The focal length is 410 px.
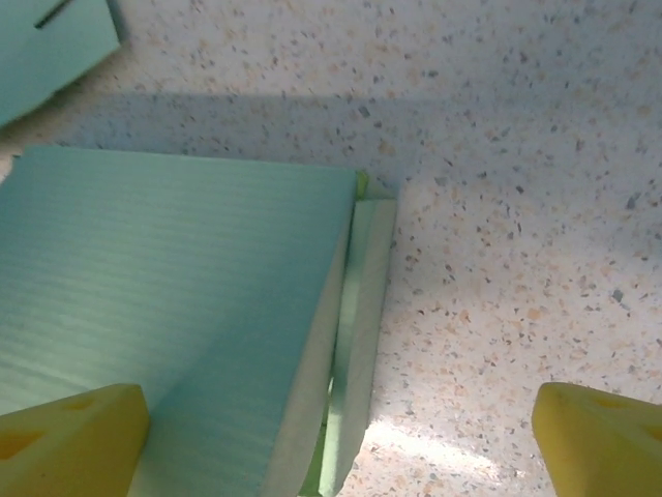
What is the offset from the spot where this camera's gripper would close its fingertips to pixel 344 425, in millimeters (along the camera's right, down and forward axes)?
(3, 22, 40)

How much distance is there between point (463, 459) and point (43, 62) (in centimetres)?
26.2

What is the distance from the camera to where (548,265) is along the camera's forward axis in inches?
5.64

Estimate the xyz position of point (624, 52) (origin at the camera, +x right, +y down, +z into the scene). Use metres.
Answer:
(0.094, -0.065, 0.130)

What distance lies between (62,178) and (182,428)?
110mm

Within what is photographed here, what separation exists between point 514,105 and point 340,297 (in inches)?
3.63

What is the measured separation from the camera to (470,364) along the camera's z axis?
0.15 metres

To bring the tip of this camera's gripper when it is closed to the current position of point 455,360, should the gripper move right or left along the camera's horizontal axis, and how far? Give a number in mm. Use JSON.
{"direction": "right", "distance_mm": 46}

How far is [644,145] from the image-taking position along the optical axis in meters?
0.13

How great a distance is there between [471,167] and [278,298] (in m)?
0.09

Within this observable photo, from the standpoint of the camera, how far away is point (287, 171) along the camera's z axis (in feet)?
0.41

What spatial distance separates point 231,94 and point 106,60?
0.238ft

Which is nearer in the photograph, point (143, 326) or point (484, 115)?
point (143, 326)

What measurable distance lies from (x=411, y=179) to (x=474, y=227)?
0.097 ft

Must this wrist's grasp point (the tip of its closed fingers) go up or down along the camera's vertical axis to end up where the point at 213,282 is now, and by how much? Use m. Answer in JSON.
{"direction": "up", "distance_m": 0.026}

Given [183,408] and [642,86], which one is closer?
[183,408]

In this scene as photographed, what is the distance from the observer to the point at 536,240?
144mm

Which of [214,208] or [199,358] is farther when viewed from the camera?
[214,208]

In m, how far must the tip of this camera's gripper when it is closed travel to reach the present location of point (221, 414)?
0.03

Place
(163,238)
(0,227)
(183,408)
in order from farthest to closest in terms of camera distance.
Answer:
(0,227) → (163,238) → (183,408)

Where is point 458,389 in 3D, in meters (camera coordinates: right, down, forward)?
(0.049, 0.054, 0.158)

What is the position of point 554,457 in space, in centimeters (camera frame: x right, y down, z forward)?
(4.7, 4.4, 8.5)

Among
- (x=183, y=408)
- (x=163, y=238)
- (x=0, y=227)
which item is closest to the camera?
(x=183, y=408)

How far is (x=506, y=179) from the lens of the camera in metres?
0.14

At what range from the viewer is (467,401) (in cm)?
15.7

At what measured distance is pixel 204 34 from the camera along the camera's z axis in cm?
17.6

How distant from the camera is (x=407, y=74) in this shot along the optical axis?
0.497ft
